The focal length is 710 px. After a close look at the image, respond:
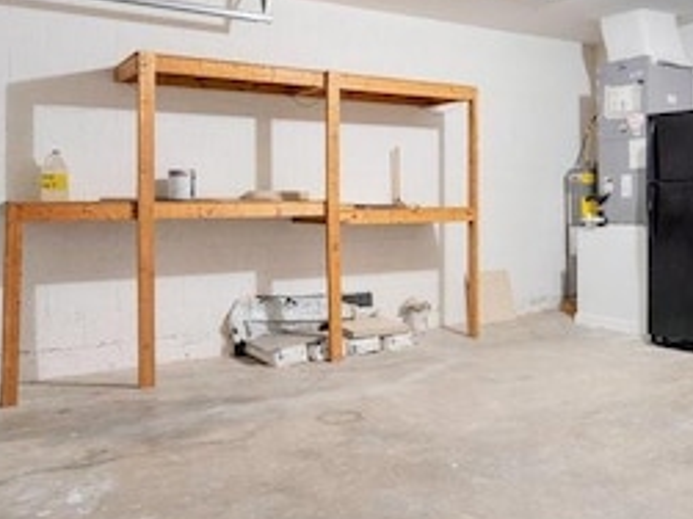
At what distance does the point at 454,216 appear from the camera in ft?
15.2

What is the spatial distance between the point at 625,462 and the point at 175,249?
2943mm

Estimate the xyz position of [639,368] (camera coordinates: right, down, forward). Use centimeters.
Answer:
(170, 61, 391)

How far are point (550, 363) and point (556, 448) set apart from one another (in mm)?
1453

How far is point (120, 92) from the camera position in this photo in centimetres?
429

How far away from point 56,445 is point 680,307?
3556 millimetres

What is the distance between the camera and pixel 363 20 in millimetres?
4964

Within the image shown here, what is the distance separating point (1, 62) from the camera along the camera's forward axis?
13.3 feet

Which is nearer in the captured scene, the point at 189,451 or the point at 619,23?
the point at 189,451

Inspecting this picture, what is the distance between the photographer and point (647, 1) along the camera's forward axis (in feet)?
15.3

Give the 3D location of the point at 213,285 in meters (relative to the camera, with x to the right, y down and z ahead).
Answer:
(-0.77, 0.14, 4.62)

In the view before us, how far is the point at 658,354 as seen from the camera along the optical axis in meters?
4.24

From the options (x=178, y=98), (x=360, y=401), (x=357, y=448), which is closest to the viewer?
(x=357, y=448)

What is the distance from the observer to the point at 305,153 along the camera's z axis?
15.9ft

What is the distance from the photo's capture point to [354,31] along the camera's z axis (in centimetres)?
494

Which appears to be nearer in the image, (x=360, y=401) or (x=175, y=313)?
(x=360, y=401)

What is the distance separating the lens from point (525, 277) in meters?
5.81

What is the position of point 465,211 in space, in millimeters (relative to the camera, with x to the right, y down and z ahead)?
(828, -339, 4659)

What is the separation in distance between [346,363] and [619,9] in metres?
3.23

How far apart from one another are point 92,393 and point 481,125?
11.0ft

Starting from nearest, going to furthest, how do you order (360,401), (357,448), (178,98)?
(357,448)
(360,401)
(178,98)

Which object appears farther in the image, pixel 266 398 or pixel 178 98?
pixel 178 98

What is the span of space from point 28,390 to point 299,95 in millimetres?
2283
